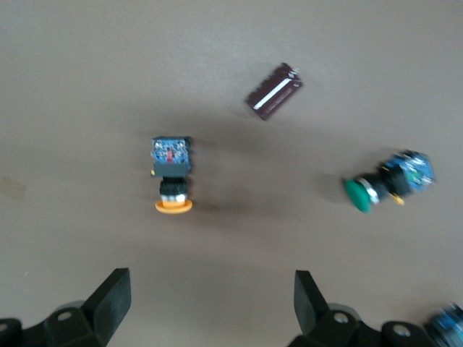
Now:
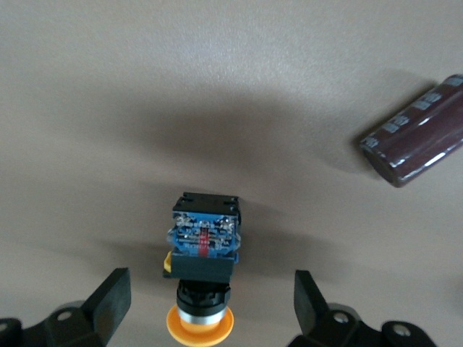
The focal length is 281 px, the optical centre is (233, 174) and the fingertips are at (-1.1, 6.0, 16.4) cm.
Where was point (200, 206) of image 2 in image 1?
[166, 138]
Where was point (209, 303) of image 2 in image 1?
[175, 189]
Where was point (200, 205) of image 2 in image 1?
[166, 137]
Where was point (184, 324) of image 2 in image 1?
[164, 204]
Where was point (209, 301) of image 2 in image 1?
[175, 188]
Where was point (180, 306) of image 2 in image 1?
[161, 193]
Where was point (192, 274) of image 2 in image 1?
[165, 173]
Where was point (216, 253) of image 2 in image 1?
[176, 161]
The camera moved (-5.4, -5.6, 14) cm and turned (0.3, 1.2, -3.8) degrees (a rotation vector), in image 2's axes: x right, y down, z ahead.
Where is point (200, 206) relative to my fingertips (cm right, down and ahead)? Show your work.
Match in image 1: (166, 138)
Lens distortion: small
Corrected for the turn = (166, 138) rotated by (-0.3, -1.2, 3.8) degrees = (162, 135)
Disparity in y = 135 - 206 = -71 px
Pixels from centre = 135 - 174 = -39 px
Depth = (focal length * move down - pixels from centre * move ahead) / disparity = (281 * (-5.6) - (-39) * 14) / (-71) = (-1573.6 - (-546)) / (-71) = -1027.6 / (-71) = 14.5 cm
Right of the camera = (x - centre x) * depth / focal length = (200 - 233) * 14.5 / 281 = -1.7 cm
Down from the camera = (y - centre y) * depth / focal length = (206 - 174) * 14.5 / 281 = 1.7 cm
From the fingertips = (right, down, depth) - fingertips = (-1.7, 1.7, 14.5) - (-1.1, 6.0, 16.4) = (-0.6, -4.3, -1.9) cm
Is that point where the fingertips would close? no
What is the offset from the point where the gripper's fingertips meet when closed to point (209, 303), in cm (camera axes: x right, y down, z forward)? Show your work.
Match in image 1: (175, 189)
Lens distortion: small
Corrected for the turn = (175, 189) rotated by (-0.3, -1.2, 3.8) degrees = (168, 186)
Disparity in y = 186 - 303 = -117 px
Pixels from centre = 186 - 174 = 12 px
Depth = (focal length * move down - pixels from centre * move ahead) / disparity = (281 * (-5.6) - 12 * 14) / (-117) = (-1573.6 - 168) / (-117) = -1741.6 / (-117) = 14.9 cm
Right of the camera = (x - centre x) * depth / focal length = (209 - 233) * 14.9 / 281 = -1.3 cm
Down from the camera = (y - centre y) * depth / focal length = (303 - 174) * 14.9 / 281 = 6.8 cm
From the fingertips = (right, down, depth) - fingertips = (-1.3, 6.8, 14.9) - (-1.1, 6.0, 16.4) = (-0.2, 0.8, -1.5) cm
Is that point where the fingertips would close? yes
